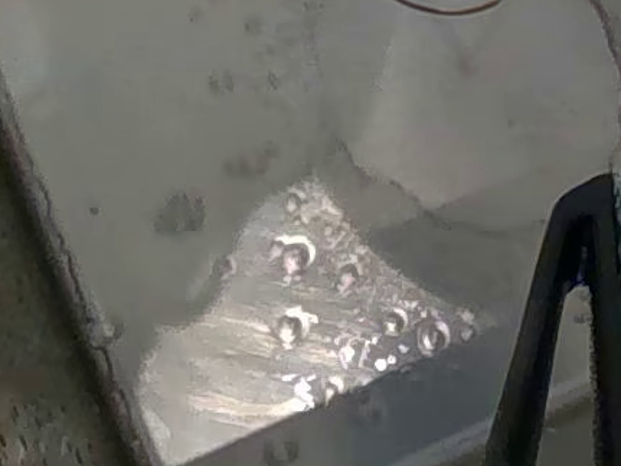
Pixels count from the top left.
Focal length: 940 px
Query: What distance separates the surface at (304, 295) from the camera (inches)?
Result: 17.6
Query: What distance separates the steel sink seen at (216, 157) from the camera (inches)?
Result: 17.8
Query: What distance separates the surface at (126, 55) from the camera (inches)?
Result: 17.9
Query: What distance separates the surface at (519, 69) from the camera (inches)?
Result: 19.0
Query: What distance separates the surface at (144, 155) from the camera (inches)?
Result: 17.7
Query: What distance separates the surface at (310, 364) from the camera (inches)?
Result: 17.4
